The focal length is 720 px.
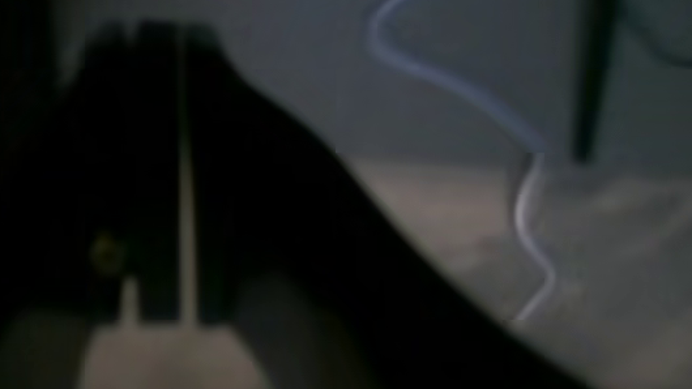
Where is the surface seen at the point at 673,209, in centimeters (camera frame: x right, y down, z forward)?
(32.2, 1.1, 84.0)

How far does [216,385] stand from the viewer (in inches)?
36.83

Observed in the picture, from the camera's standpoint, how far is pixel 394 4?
2.123 ft

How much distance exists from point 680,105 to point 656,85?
0.120 feet

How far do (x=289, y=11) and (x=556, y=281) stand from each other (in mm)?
453

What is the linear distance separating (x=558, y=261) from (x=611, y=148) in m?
0.151

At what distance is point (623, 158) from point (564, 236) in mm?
107

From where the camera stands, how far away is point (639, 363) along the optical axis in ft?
3.256

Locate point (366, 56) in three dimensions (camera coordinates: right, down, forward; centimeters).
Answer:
(1.6, -12.7, 67.5)

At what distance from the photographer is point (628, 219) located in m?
0.841

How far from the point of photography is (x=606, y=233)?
851 millimetres

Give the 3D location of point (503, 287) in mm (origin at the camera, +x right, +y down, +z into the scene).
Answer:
(166, 102, 887)

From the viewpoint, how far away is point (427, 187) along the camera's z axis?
0.782m

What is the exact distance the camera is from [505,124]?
0.745 meters

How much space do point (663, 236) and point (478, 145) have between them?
24.2 cm

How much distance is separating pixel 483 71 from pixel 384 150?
0.120 meters

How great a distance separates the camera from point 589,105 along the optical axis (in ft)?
2.440

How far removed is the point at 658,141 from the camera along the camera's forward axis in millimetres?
782
